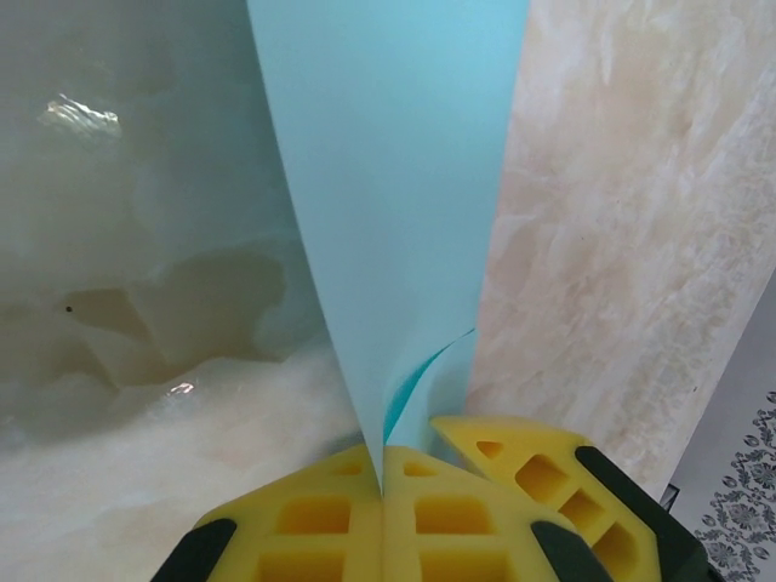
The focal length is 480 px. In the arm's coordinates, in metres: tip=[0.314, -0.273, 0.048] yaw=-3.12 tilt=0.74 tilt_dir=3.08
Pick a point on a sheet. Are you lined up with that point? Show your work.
Sheet: pixel (388, 182)
Spot straight below the gripper: (292, 387)
Gap right in the picture ~ 0.028 m
Gap up in the picture ~ 0.045 m
Picture right, in the arm's axes = (cos(yaw), sin(yaw)) = (cos(-3.12), sin(-3.12)) = (-1.000, -0.022)
Picture up, in the arm's axes = (-sin(yaw), cos(yaw)) = (0.022, -1.000)
Move = gap right * picture right + gap up * picture up = 0.028 * (-1.000, -0.022) + 0.045 * (0.022, -1.000) = (-0.027, -0.046) m
New position = tip + move = (0.314, -0.273) + (-0.027, -0.046) = (0.287, -0.319) m
Distance to move = sqrt((-0.027)**2 + (-0.046)**2) = 0.053 m
Lined up (within 0.02 m)? 0.053 >= 0.02, so no
